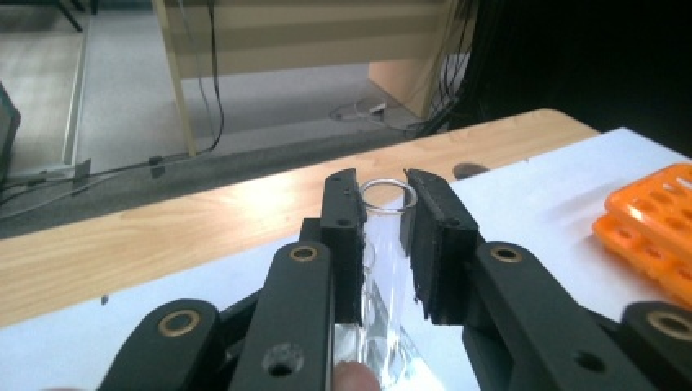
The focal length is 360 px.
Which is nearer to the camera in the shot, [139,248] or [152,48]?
[139,248]

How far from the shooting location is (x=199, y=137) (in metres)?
1.579

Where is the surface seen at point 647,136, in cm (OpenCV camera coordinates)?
(82.1, -16.2, 95.7)

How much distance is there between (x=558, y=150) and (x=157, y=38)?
114.06 inches

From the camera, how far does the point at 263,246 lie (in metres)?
0.261

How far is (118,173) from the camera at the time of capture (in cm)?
134.0

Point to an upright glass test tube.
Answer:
[385, 237]

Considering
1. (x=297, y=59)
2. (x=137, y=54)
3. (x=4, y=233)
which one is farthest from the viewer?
(x=137, y=54)

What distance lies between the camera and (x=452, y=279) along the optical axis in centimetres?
8.2

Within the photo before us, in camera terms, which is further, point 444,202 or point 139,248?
point 139,248

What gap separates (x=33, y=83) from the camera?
1.842 m

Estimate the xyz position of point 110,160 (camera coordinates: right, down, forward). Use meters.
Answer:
(-0.947, -0.141, 1.414)

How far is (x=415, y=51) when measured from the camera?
64.30 inches

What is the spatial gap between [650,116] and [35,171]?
6.591 feet

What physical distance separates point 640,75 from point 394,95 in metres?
1.201

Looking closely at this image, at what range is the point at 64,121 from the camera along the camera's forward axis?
5.228ft

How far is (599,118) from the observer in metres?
1.060

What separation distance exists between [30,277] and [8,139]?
4.863 feet
